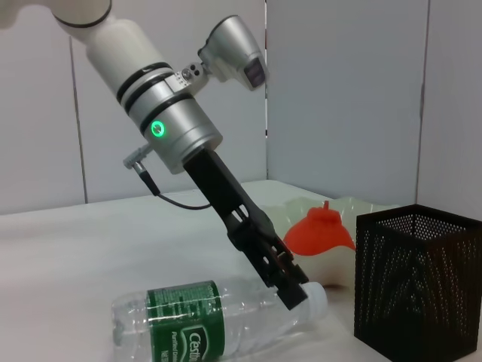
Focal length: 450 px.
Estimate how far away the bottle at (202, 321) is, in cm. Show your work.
True span ≈ 17.6 cm
Edges: (114, 328), (325, 312)
Span in pixels = sqrt((325 - 114)^2 + (328 - 312)^2) = 212 px
Distance = focal length * true span / span in pixels = 450 * 17.6 / 212 = 37.4 cm
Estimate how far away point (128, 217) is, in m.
0.792
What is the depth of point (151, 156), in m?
0.942
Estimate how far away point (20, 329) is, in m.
0.430
